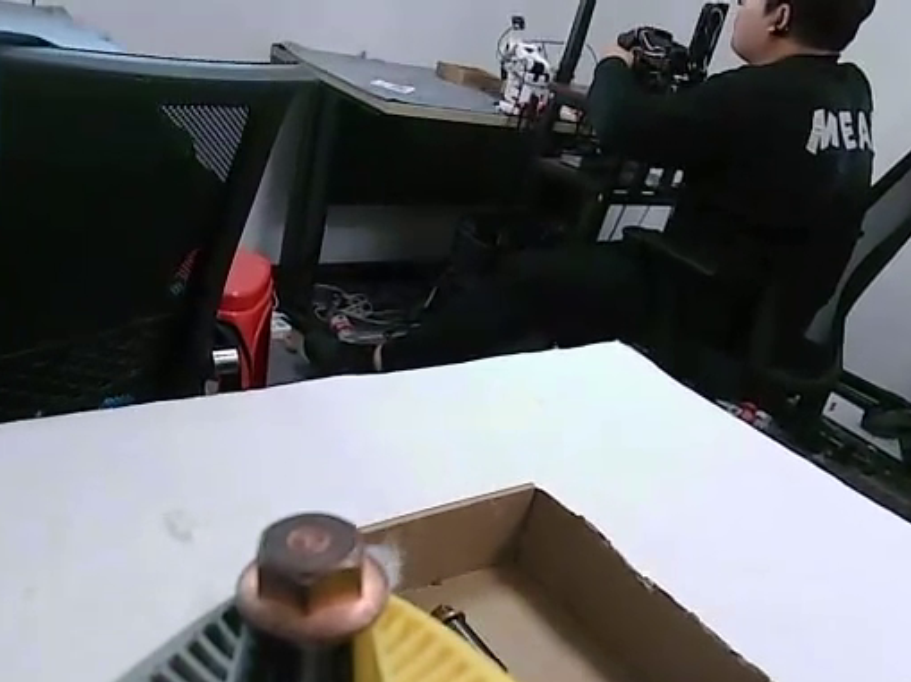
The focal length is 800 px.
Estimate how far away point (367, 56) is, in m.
2.09
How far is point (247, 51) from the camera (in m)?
1.94
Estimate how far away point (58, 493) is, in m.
0.43
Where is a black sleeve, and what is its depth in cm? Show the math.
Position in the image: (681, 129)
Edge pixels: (588, 106), (736, 123)
Size in the image = sqrt((736 - 588)^2 + (123 - 106)^2) = 149 px
Physical size ≈ 29.8 cm
Distance from the camera = focal length * physical size / size in the image = 800 * 29.8 / 149 = 160.0 cm
